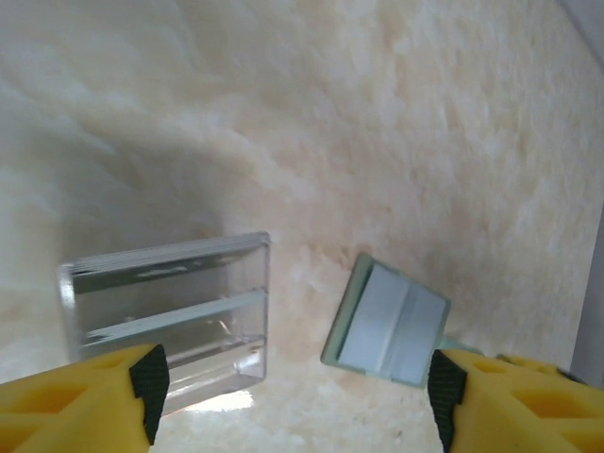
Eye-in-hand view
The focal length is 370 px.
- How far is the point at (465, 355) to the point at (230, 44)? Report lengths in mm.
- roughly 246 millimetres
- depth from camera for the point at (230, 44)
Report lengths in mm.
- 255 millimetres.
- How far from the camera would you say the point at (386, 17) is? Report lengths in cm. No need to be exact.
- It's 33 centimetres away.
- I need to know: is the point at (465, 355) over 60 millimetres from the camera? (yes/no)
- Yes
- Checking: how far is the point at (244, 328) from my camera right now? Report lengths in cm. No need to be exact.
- About 28 centimetres.
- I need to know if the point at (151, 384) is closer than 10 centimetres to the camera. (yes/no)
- Yes
